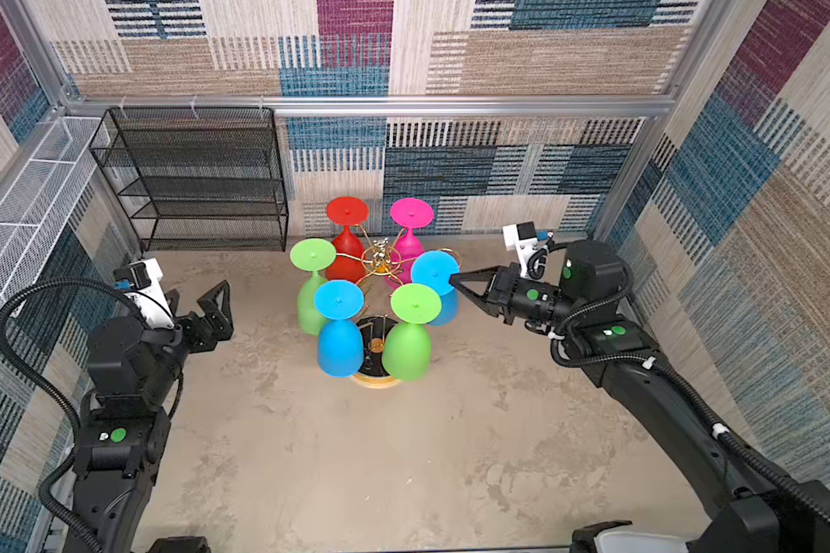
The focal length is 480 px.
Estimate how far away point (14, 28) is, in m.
0.821
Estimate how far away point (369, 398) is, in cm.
96.2
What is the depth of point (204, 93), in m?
0.956
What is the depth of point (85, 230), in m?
1.039
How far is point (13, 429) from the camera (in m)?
0.813
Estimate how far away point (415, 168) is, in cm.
111.2
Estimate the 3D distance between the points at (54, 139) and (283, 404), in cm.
65.9
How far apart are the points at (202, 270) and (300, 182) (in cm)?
32.1
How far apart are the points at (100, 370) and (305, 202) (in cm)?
76.4
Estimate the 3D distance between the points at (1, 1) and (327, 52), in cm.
53.9
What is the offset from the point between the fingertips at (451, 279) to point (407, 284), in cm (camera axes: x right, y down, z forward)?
-6.8, 0.8, -0.1
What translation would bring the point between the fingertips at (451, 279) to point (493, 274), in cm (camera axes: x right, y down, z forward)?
5.3, -0.7, -4.4
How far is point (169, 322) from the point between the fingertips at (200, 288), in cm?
10.2
